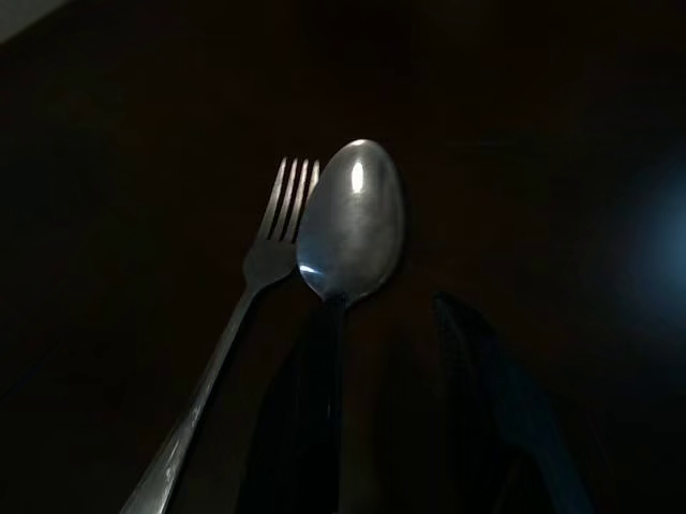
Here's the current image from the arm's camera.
what depth is the fork at column 240, row 311 at
[cm] Number only. 15.0
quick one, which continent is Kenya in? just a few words Kenya is in Africa
Depth of the spot at column 249, row 323 from the viewer, in cm? Number only. 15.1
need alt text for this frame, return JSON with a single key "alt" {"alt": "A metal fork and spoon side by side on a dark surface in dim light, with dark gripper fingers reaching in from below"}
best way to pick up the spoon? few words Pinch the handle from both sides
What is the depth value of the spot at column 424, row 167, in cm? Number only. 17.7
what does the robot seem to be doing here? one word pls Grasping
Give an estimate of the distance between the spot at column 249, row 323 and the spot at column 424, row 167. [cm] Number only. 9.3
